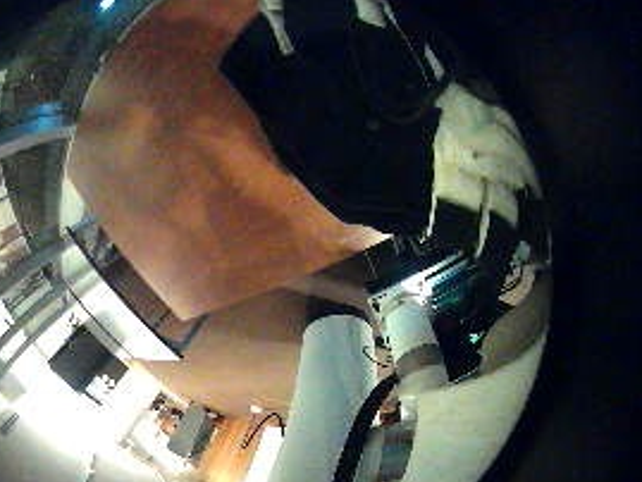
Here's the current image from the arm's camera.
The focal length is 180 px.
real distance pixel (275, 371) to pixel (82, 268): 2.12 m
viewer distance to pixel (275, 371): 1.73 m
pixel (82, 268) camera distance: 0.28 m
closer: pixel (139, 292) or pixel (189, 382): Pixel (139, 292)
